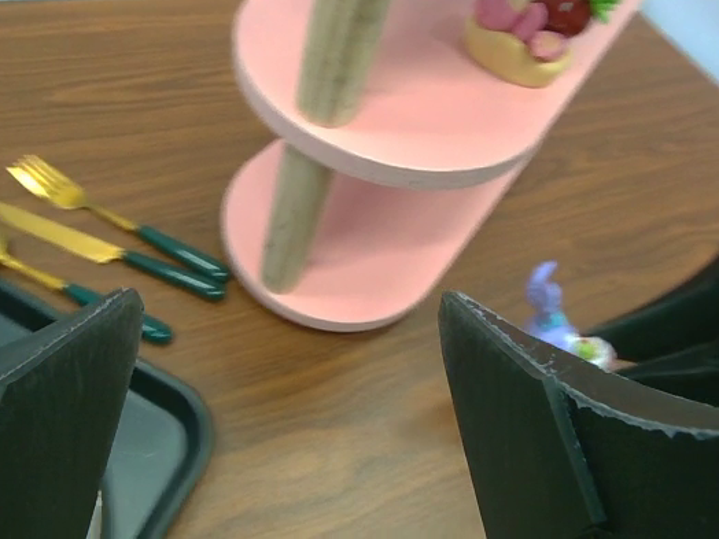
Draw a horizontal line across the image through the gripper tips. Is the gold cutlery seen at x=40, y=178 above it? Yes.
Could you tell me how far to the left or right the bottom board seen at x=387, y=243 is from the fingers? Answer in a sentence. Measured left/right from the fingertips, the bottom board seen at x=387, y=243 sits 0.063m right.
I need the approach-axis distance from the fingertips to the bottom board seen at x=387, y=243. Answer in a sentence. Ignoring sideways offset, the bottom board seen at x=387, y=243 is ahead of the fingertips along the tool axis by 0.181m.
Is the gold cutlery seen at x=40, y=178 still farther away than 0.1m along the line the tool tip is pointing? Yes
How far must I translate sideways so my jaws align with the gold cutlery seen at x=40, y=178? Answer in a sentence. Taken left-right from the claw, the gold cutlery seen at x=40, y=178 is located 0.213m left.
